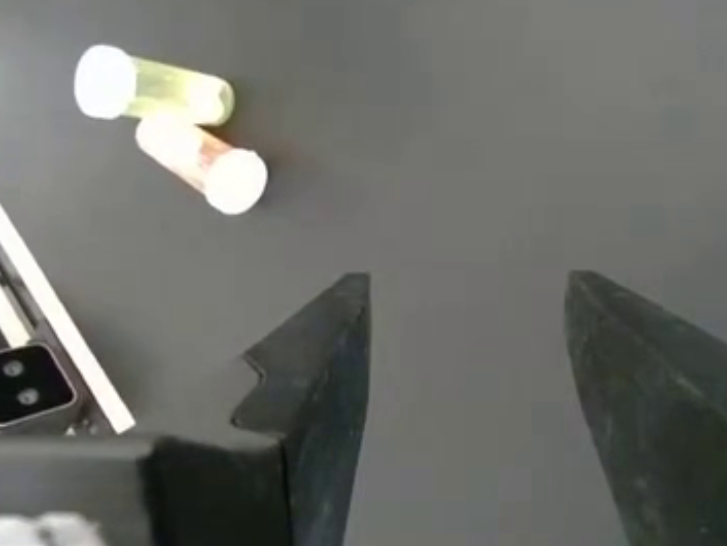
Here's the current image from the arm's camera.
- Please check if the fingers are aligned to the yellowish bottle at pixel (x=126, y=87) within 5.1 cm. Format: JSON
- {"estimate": false}
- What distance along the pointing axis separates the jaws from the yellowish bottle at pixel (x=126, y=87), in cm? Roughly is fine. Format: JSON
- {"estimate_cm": 15}
